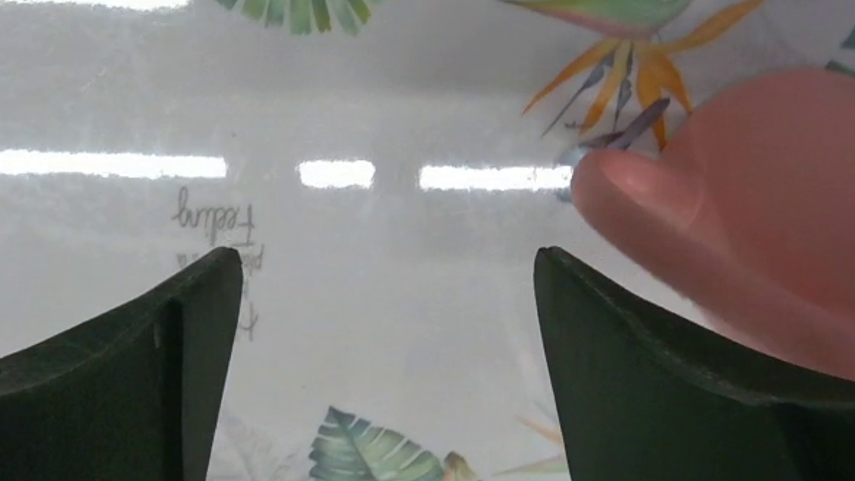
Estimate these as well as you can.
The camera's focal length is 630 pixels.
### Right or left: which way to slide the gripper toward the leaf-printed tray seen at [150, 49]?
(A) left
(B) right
A

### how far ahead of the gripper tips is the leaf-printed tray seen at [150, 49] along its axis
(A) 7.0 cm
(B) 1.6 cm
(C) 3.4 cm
A

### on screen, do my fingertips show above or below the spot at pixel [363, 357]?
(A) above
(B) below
A

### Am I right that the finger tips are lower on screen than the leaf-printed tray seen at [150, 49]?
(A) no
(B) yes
B

